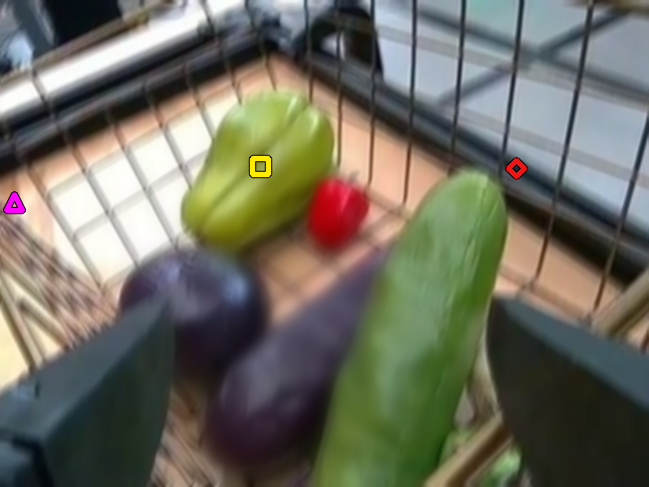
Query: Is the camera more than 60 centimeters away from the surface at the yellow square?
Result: No.
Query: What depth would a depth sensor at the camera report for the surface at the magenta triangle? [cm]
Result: About 44.6 centimeters.
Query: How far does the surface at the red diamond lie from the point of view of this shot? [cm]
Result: About 33.1 centimeters.
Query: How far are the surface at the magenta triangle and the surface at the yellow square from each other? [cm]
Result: About 23.4 centimeters.
